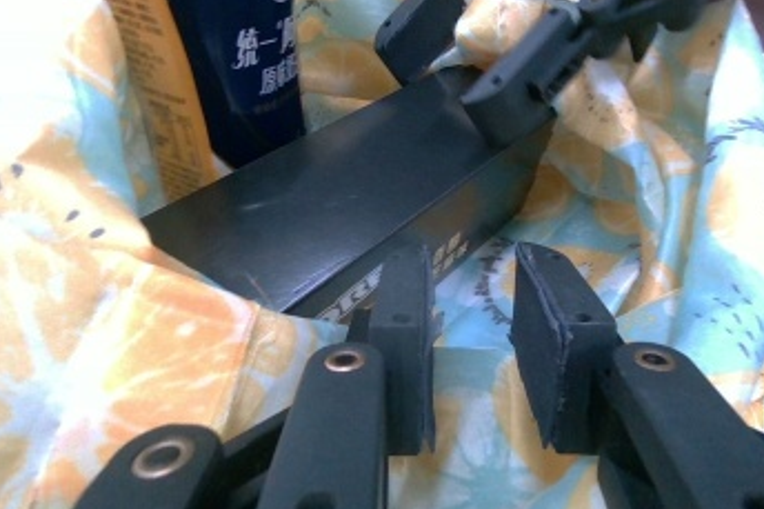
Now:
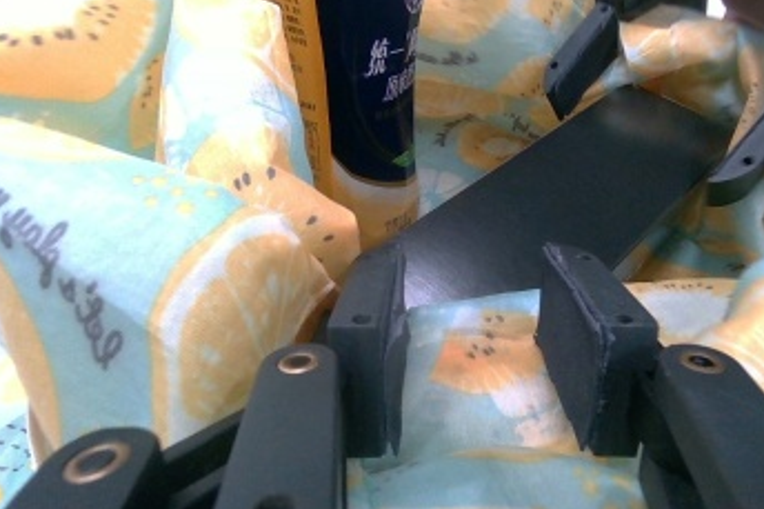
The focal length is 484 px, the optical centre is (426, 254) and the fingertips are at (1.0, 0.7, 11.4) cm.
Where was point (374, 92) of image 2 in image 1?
[248, 84]
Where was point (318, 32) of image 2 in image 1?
[173, 21]
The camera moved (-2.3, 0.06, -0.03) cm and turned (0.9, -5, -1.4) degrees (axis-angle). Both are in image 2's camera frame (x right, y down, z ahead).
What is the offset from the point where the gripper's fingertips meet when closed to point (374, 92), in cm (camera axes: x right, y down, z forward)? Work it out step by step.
Same point in image 1: (248, 84)
Lens distortion: small
Without the rotation = (248, 84) rotated by (-0.9, 5, 1.4) degrees = (299, 93)
Shift in x = 299 − 374 = -75 px
Pixels from centre = 299 − 426 = -127 px
Depth = (focal length × move right − pixels from centre × move ahead) ÷ shift = (484 × (-2.3) − (-127) × (-0.03)) ÷ (-75) = (-1113.2 − 3.81) ÷ (-75) = -1117.01 ÷ (-75) = 14.9 cm
Right of the camera = (x − centre x) × depth ÷ focal length = (374 − 426) × 14.9 ÷ 484 = -1.6 cm
Down from the camera = (y − centre y) × depth ÷ focal length = (92 − 254) × 14.9 ÷ 484 = -5.0 cm
Offset = (right, down, depth) − fingertips = (-1.6, -5.0, 14.9) − (1.0, 0.7, 11.4) = (-2.6, -5.7, 3.5) cm
Would the fingertips close on that exact spot? no
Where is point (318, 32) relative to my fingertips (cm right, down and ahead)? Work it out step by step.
Same point in image 1: (173, 21)
Lens distortion: small
Without the rotation = (173, 21) rotated by (-0.9, 5, 1.4) degrees = (231, 34)
Shift in x = 231 − 318 = -87 px
Pixels from centre = 231 − 426 = -195 px
Depth = (focal length × move right − pixels from centre × move ahead) ÷ shift = (484 × (-2.3) − (-195) × (-0.03)) ÷ (-87) = (-1113.2 − 5.85) ÷ (-87) = -1119.05 ÷ (-87) = 12.9 cm
Right of the camera = (x − centre x) × depth ÷ focal length = (318 − 426) × 12.9 ÷ 484 = -2.9 cm
Down from the camera = (y − centre y) × depth ÷ focal length = (32 − 254) × 12.9 ÷ 484 = -5.9 cm
Offset = (right, down, depth) − fingertips = (-2.9, -5.9, 12.9) − (1.0, 0.7, 11.4) = (-3.9, -6.6, 1.5) cm
Would the fingertips close on that exact spot? no
